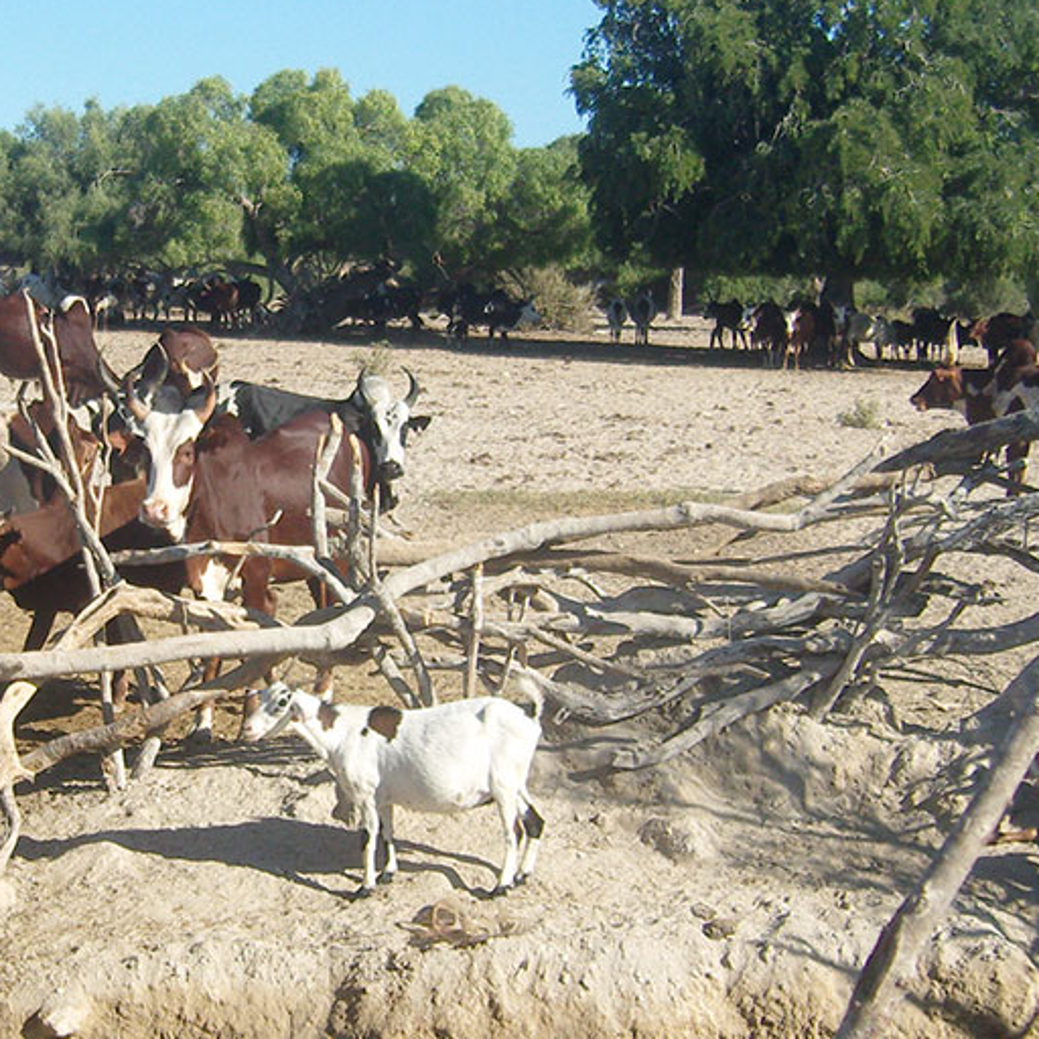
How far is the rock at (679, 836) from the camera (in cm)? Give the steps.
Edge pixels: (639, 838), (717, 838)
True span ~ 29.5 cm
Span in the image = 717 - 639 = 78 px
Focal length ~ 1810 px
Depth = focal length * true span / span in the image = 1810 * 29.5 / 78 = 684.6 cm
